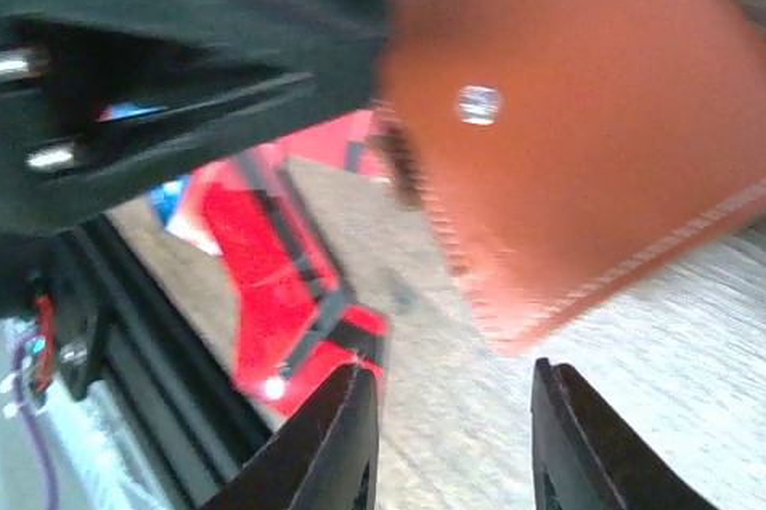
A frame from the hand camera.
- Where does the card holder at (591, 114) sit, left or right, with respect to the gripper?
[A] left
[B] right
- [B] right
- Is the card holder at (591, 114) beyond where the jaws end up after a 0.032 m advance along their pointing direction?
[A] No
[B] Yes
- [B] Yes
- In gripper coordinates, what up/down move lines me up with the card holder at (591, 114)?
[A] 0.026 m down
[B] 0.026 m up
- [B] 0.026 m up
